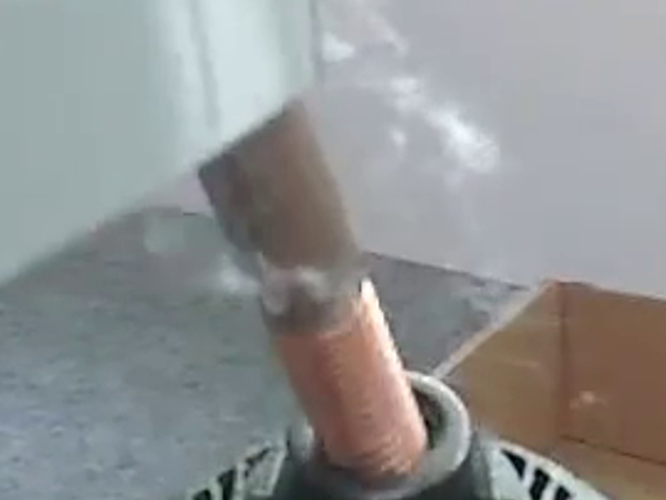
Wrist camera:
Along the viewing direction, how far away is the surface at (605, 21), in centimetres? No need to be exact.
46cm, roughly.
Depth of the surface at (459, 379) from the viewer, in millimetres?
I'd estimate 340mm.
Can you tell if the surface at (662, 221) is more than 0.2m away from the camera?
yes
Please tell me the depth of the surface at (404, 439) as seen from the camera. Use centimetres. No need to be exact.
Maybe 11cm.
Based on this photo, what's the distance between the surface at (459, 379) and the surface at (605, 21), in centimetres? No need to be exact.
20cm or so.
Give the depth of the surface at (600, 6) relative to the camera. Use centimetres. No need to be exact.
Estimated at 46cm.
